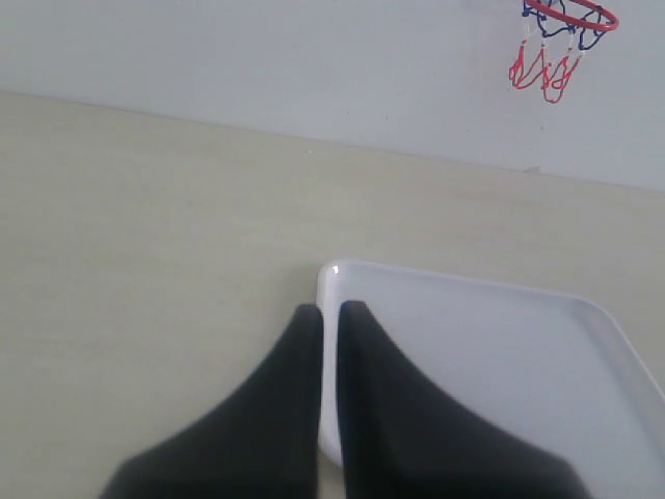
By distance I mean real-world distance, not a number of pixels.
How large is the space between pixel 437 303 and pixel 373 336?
0.351 meters

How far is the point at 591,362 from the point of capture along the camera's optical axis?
0.412m

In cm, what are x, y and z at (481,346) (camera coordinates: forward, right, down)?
(40.1, 11.8, 9.4)

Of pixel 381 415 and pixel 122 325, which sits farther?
pixel 122 325

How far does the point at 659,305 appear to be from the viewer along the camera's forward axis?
49.5cm

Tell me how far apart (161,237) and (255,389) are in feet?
1.282

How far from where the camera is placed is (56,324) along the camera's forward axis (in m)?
0.345

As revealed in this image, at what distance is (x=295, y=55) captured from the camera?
0.611 m

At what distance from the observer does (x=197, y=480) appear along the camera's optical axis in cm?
5.1

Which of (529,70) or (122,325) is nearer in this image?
(122,325)

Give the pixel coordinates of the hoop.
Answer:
(566, 22)

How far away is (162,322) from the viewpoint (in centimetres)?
36.4

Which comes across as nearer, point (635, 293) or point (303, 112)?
point (635, 293)

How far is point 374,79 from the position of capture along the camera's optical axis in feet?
2.069

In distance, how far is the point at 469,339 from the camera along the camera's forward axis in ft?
1.330

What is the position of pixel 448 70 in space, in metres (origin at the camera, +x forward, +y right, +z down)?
(0.628, 0.144, -0.191)

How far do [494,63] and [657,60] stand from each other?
0.659 ft

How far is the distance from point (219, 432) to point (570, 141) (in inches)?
28.46
